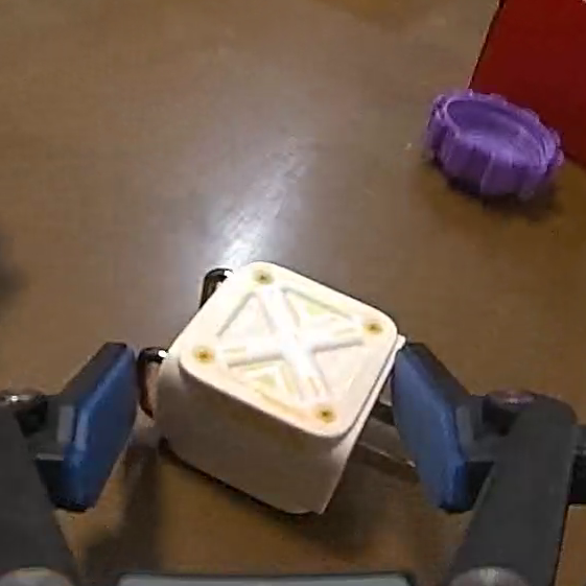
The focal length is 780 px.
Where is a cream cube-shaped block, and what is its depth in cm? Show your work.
Pixel: (280, 397)
Edges: (176, 341), (364, 426)
Apparent size = sqrt((364 - 176)^2 + (426 - 341)^2) = 206 px
True size ≈ 3.8 cm
Depth = focal length * true size / apparent size = 780 * 3.8 / 206 = 14.4 cm
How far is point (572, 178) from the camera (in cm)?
32.1
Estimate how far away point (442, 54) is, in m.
0.39
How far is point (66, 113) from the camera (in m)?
0.27
